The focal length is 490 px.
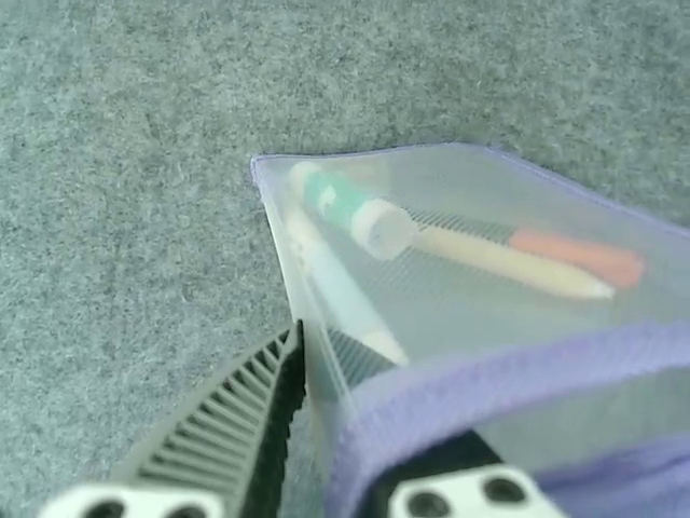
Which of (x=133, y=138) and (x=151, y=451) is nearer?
(x=151, y=451)

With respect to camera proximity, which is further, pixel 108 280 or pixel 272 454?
pixel 108 280

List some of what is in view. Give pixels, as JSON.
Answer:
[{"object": "green-and-white glue stick", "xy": [350, 210]}, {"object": "white pen", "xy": [329, 285]}]

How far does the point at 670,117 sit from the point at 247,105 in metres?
0.255

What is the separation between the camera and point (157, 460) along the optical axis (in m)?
0.083

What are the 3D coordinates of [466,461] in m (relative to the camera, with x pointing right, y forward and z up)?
(0.021, 0.084, -0.035)

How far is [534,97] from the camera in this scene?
0.291 m

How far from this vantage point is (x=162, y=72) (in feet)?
0.883

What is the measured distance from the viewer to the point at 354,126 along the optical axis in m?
0.278

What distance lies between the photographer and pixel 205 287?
0.859 feet

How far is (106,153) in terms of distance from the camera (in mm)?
263

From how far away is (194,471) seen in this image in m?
0.081

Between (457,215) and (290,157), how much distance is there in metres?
0.098

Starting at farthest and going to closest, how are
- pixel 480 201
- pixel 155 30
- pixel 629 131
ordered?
pixel 629 131
pixel 155 30
pixel 480 201

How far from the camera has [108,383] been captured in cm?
25.3

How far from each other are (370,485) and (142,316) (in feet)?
0.677

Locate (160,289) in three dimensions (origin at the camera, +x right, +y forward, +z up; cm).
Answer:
(-9.7, 25.9, -1.6)

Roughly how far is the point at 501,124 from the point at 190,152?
0.588 ft
